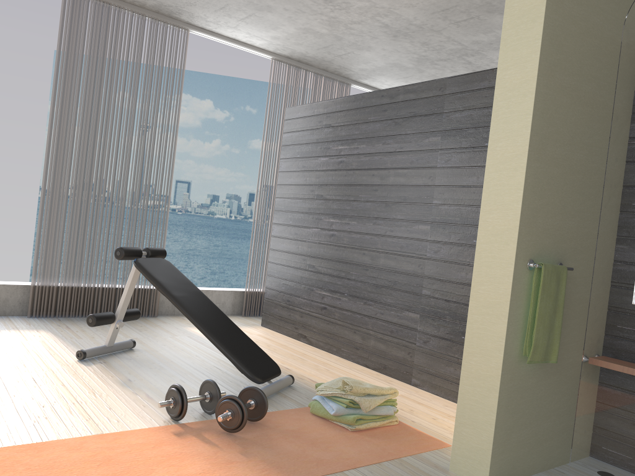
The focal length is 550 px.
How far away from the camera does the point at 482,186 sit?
3.49m

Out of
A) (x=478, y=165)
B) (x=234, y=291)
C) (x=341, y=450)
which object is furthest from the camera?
(x=234, y=291)

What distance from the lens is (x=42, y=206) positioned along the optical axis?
4.54m

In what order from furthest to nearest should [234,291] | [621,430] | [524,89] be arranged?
[234,291] > [524,89] > [621,430]

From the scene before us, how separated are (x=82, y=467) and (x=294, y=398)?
137cm

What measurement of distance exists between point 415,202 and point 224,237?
30.9 meters

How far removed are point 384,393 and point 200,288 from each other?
10.3ft

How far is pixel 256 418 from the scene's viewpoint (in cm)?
273

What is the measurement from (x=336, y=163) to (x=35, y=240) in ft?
108

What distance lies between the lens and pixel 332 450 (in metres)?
2.51

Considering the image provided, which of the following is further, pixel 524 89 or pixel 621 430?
pixel 524 89

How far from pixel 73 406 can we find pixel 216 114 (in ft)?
107

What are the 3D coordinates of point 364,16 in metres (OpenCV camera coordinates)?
(0.39, -1.80, 4.47)

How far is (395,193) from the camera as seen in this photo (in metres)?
4.08

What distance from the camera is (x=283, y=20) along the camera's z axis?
15.6 feet

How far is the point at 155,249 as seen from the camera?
3.72 meters

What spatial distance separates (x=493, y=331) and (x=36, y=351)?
9.47 ft

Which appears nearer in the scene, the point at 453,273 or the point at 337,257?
the point at 453,273

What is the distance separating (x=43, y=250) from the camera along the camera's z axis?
4.57 m

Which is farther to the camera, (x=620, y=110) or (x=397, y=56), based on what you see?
(x=397, y=56)

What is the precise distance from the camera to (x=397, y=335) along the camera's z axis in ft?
12.9

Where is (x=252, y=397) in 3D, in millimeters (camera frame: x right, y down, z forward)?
(-326, 797, 2743)

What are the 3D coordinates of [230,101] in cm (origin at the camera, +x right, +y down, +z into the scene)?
(-538, -844, 3393)
